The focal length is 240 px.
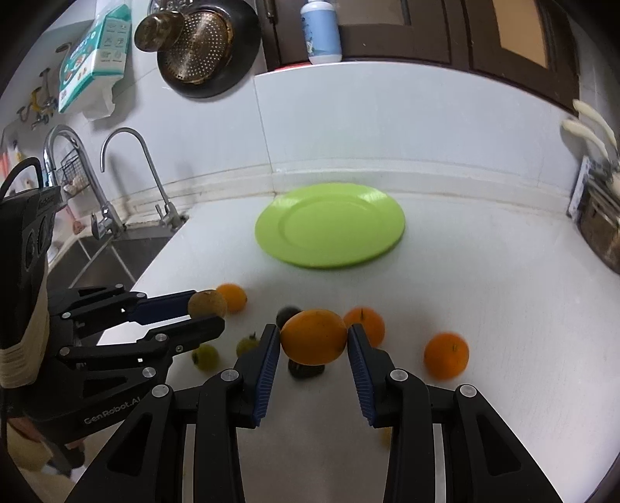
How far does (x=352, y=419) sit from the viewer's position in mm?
161

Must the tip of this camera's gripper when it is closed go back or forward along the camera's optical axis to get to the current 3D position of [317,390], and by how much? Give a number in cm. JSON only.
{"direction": "forward", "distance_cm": 5.4}

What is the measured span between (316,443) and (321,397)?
0.134 feet

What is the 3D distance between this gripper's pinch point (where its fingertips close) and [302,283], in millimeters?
150

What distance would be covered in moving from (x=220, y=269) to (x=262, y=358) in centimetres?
25.6

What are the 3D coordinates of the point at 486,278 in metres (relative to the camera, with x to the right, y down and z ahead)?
(0.217, 0.015, 0.243)

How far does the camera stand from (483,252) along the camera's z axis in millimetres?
276

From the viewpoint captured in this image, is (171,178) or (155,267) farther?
(171,178)

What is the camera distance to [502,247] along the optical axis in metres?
0.278

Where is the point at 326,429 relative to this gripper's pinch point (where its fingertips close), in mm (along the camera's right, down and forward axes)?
(9, 93, 28)

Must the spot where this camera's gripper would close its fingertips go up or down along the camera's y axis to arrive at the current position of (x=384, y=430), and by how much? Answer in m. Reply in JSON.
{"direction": "down", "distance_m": 0.091}

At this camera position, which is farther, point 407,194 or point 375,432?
point 407,194

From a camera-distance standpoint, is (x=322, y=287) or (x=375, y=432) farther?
(x=322, y=287)

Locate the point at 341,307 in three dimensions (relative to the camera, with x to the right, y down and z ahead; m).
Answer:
(0.030, 0.043, 0.246)

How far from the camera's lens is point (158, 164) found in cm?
46.6

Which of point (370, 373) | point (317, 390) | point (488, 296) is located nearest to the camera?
point (370, 373)

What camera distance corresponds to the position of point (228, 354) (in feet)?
0.716

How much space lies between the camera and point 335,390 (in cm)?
18.2

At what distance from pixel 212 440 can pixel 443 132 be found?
0.476m

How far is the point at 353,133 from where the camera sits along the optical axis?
372mm

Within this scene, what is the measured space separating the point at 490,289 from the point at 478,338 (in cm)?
7.7

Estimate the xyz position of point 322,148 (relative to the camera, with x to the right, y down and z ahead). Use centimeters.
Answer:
(1.8, -21.7, 40.2)

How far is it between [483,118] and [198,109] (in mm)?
547

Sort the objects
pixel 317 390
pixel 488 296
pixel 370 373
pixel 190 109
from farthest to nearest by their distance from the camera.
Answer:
pixel 190 109 → pixel 488 296 → pixel 317 390 → pixel 370 373

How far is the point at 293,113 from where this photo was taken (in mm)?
362

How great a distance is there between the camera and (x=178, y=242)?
394mm
